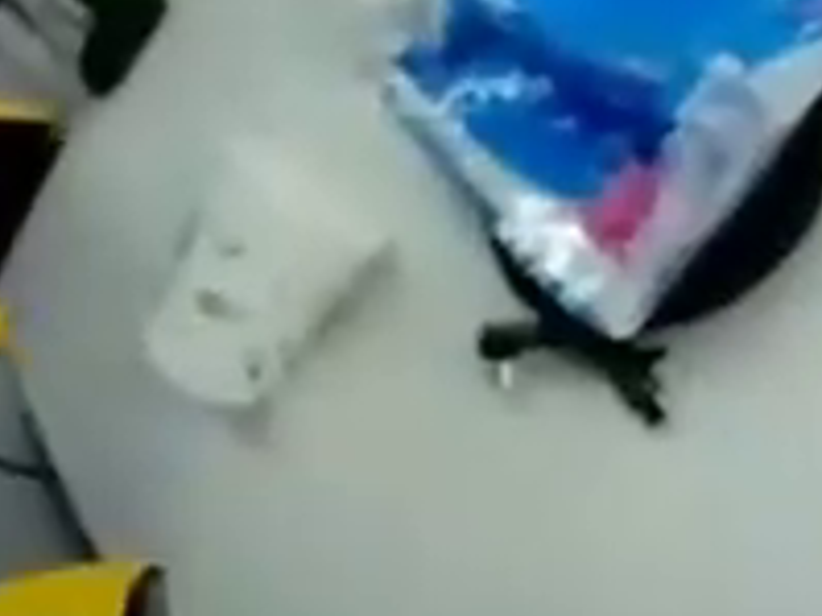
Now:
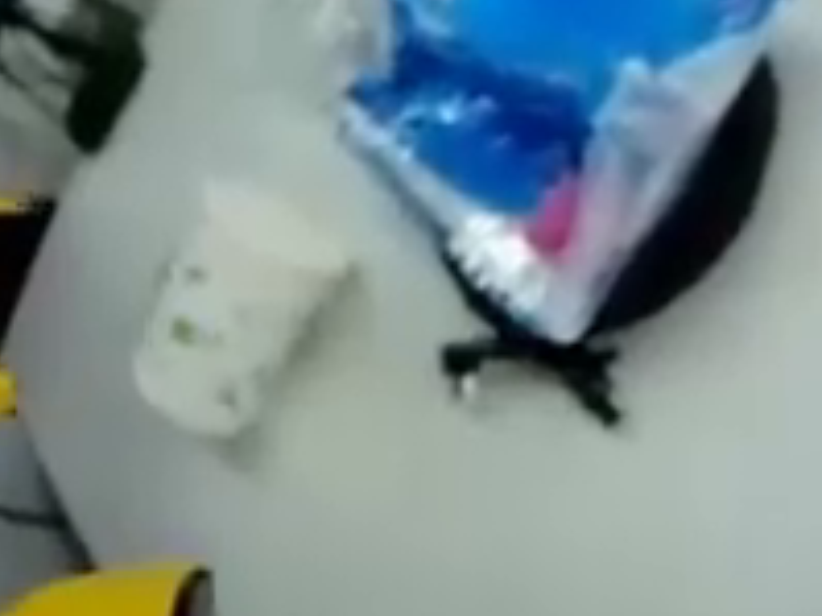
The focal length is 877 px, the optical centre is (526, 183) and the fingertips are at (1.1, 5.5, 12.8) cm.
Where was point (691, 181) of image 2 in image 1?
[760, 184]
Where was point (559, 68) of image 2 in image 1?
[634, 56]
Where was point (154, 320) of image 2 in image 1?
[176, 286]
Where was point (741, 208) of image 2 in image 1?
[805, 214]
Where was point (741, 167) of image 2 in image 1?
[808, 173]
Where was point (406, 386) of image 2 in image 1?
[438, 369]
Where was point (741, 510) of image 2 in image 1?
[786, 521]
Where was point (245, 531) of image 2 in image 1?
[253, 508]
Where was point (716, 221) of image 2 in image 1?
[780, 225]
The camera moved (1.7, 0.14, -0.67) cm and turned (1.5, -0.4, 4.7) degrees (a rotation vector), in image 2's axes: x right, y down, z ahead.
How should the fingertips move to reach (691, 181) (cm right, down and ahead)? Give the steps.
Same point in image 1: (760, 184)
Lens distortion: small
Corrected for the turn = (760, 184) rotated by (-1.5, 0.4, -4.7) degrees = (767, 187)
Disparity in x = 767 - 691 = 76 px
Pixels from centre = 767 - 526 = 241 px
Depth = (focal length * move right - pixels from centre * move ahead) / disparity = (877 * 1.7 - 241 * (-0.67)) / 76 = (1490.9 - (-161.47)) / 76 = 1652.37 / 76 = 21.7 cm
Right of the camera = (x - centre x) * depth / focal length = (691 - 526) * 21.7 / 877 = 4.1 cm
Down from the camera = (y - centre y) * depth / focal length = (181 - 183) * 21.7 / 877 = 0.0 cm
Offset = (right, down, depth) - fingertips = (4.1, 0.0, 21.7) - (1.1, 5.5, 12.8) = (3.0, -5.5, 8.9) cm
Between the fingers? no
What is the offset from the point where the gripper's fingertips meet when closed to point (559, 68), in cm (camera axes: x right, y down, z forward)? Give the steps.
Same point in image 1: (634, 56)
Lens distortion: small
Corrected for the turn = (634, 56) rotated by (-1.5, 0.4, -4.7) degrees = (630, 71)
Disparity in x = 630 - 559 = 71 px
Pixels from centre = 630 - 526 = 104 px
Depth = (focal length * move right - pixels from centre * move ahead) / disparity = (877 * 1.7 - 104 * (-0.67)) / 71 = (1490.9 - (-69.68)) / 71 = 1560.58 / 71 = 22.0 cm
Right of the camera = (x - centre x) * depth / focal length = (559 - 526) * 22.0 / 877 = 0.8 cm
Down from the camera = (y - centre y) * depth / focal length = (68 - 183) * 22.0 / 877 = -2.9 cm
Offset = (right, down, depth) - fingertips = (0.8, -2.9, 22.0) - (1.1, 5.5, 12.8) = (-0.3, -8.4, 9.2) cm
Between the fingers? no
